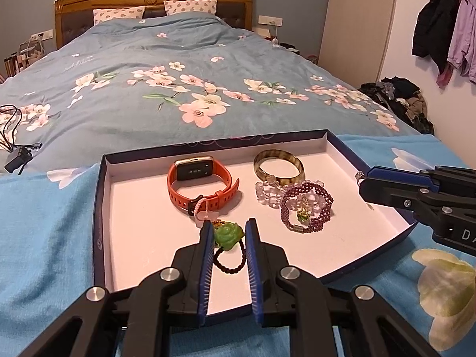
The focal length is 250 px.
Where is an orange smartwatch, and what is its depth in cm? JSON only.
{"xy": [188, 169], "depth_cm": 25.8}
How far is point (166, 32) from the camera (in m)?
1.492
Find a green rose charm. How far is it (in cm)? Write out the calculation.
Pixel: (228, 234)
Edges: (229, 222), (229, 250)
Apparent span = 250 - 222 = 28 px
True span ≈ 1.5 cm
Distance from the camera = focal length × true span / apparent span = 250 × 1.5 / 28 = 13.4 cm
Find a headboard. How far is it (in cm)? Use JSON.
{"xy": [235, 7], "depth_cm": 184.6}
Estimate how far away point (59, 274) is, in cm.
15.5
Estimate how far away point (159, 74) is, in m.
0.697
